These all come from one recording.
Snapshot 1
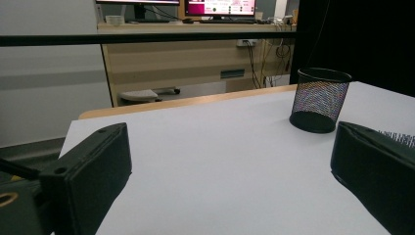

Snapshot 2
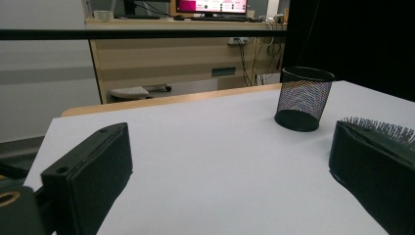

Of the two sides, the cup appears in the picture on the right.
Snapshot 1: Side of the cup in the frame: right.
